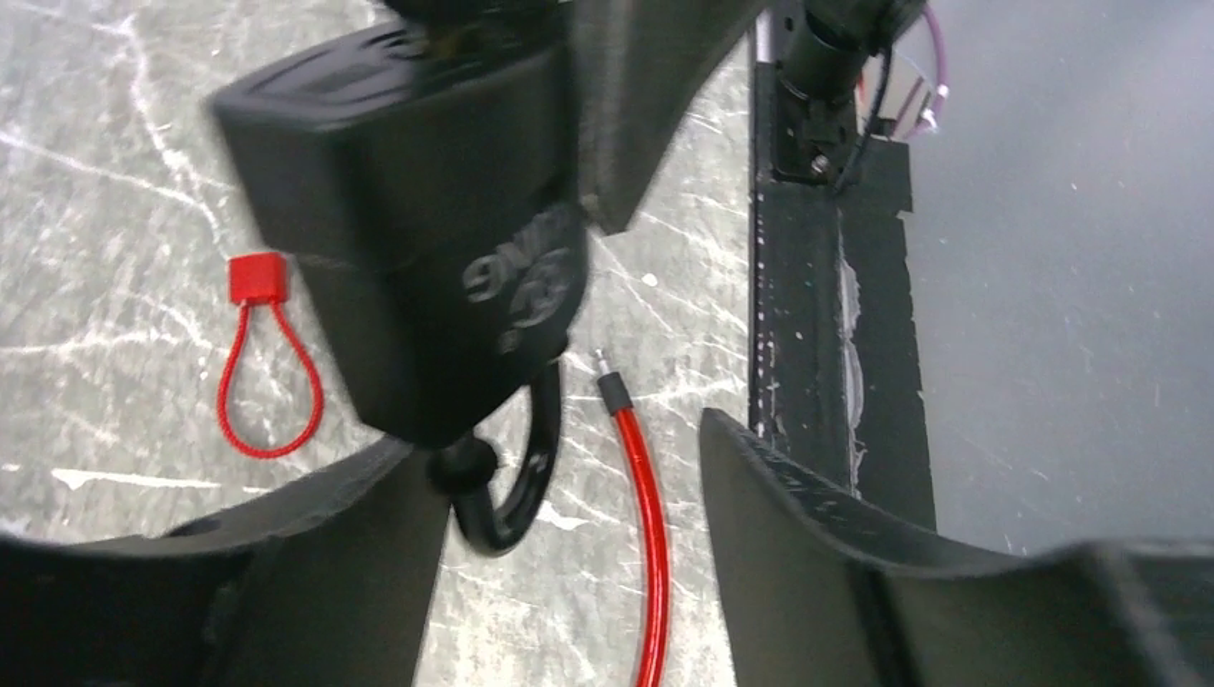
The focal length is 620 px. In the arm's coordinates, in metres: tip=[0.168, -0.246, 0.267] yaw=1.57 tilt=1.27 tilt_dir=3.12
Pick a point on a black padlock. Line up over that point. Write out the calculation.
Black padlock: at (402, 146)
Going straight down, the gripper lands at: (580, 419)
Offset right in the image ≈ -0.018 m
Offset up in the image ≈ 0.000 m
Image right, in the arm's axes = (cos(yaw), sin(yaw)) = (cos(1.57), sin(1.57)) = (0.001, 1.000)
Image up, in the arm's axes = (-sin(yaw), cos(yaw)) = (-1.000, 0.001)
Move = offset right × image right + offset up × image up = -0.018 × (0.001, 1.000) + 0.000 × (-1.000, 0.001) = (0.000, -0.018) m
New position = tip + move = (0.168, -0.246) + (0.000, -0.018) = (0.168, -0.264) m
Distance to move = √(0.000² + (-0.018)²) = 0.018 m
Lined up to begin with (within 0.02 m)? 0.018 < 0.02, so yes
